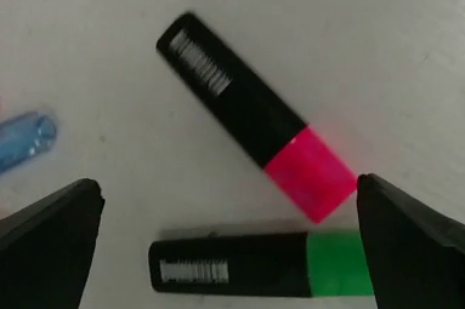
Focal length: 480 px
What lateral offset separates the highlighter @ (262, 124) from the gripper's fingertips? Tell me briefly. Around 13 millimeters right.
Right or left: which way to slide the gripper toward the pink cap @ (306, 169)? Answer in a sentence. For the pink cap @ (306, 169), it's right.
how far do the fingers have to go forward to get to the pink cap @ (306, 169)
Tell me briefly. 30 millimeters more.
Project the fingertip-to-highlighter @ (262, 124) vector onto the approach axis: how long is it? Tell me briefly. Still 46 millimeters.
